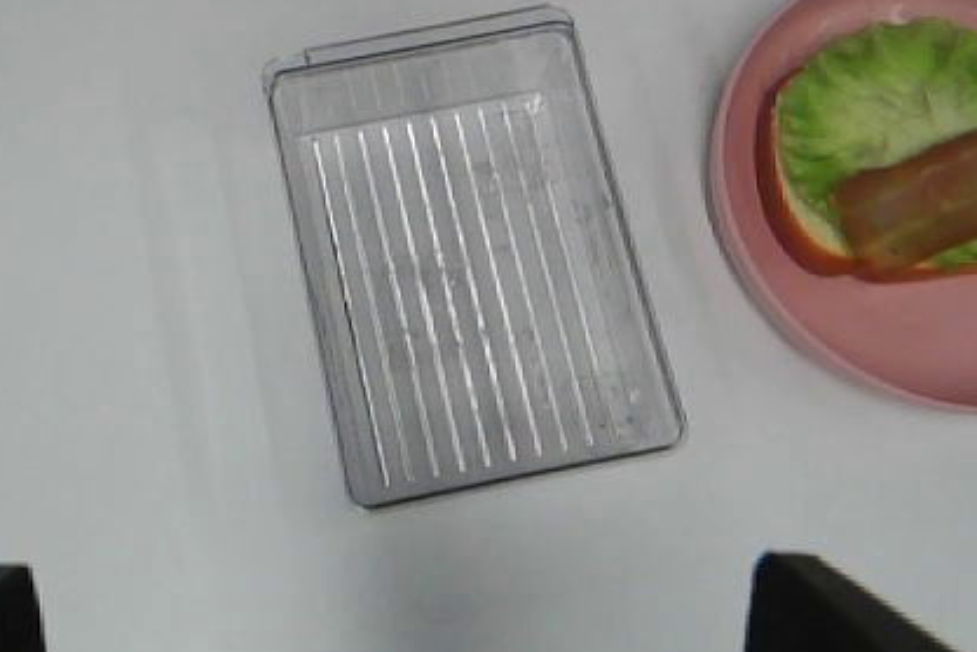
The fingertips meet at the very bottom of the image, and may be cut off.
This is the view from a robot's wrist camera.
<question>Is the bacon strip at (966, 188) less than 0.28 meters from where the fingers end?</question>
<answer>No</answer>
